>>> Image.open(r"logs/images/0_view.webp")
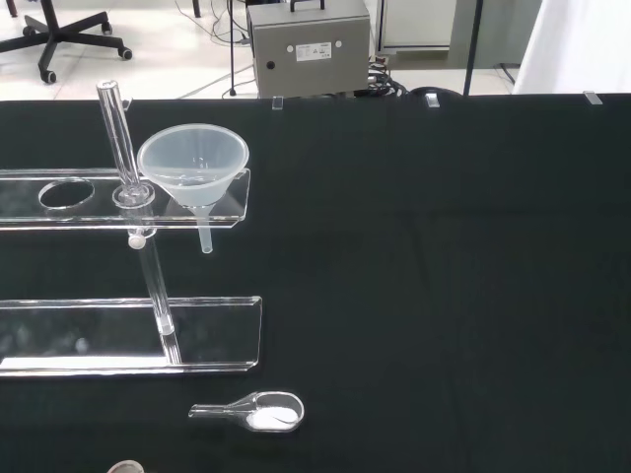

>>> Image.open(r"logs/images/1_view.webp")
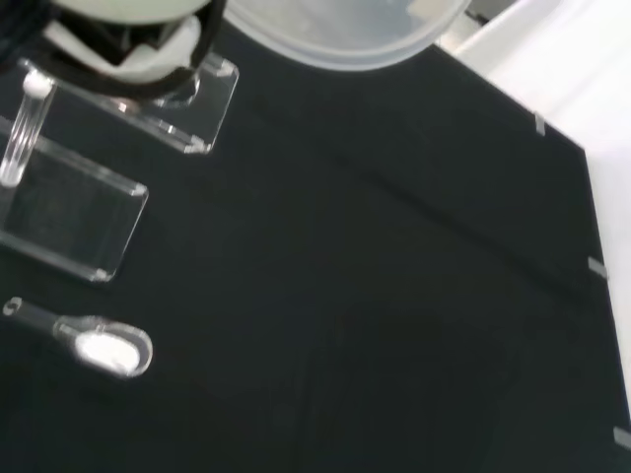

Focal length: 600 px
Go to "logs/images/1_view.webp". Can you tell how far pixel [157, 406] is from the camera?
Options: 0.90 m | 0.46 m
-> 0.46 m
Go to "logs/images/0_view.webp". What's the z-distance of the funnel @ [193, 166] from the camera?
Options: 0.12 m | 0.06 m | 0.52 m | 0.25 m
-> 0.52 m
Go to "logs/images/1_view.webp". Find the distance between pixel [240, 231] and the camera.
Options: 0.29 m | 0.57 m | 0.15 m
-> 0.57 m
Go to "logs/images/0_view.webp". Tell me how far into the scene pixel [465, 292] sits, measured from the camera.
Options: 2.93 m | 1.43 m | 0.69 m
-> 0.69 m
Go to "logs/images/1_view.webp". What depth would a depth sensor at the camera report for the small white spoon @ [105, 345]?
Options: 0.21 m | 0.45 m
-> 0.45 m
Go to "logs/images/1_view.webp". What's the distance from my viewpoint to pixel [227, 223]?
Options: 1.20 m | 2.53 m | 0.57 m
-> 0.57 m
